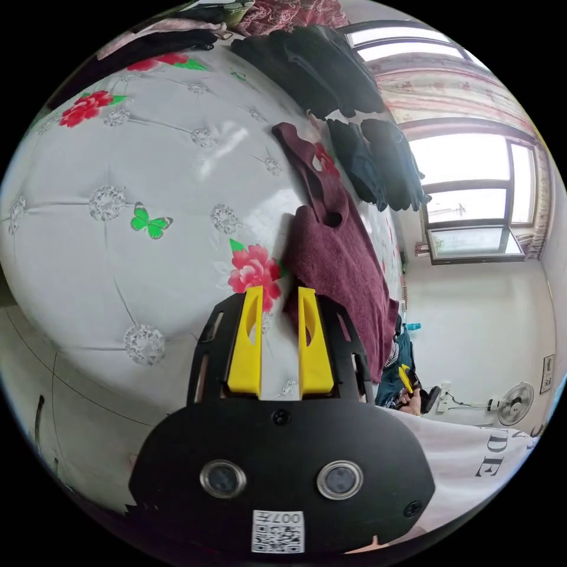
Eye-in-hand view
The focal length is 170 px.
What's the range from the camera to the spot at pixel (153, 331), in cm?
9.8cm
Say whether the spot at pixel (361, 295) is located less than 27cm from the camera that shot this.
nope
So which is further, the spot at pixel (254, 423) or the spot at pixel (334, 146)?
the spot at pixel (334, 146)
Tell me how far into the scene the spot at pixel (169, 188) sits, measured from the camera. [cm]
10.9cm
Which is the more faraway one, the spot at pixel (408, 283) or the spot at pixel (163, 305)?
the spot at pixel (408, 283)
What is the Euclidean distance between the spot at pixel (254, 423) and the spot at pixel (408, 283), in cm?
234.1cm
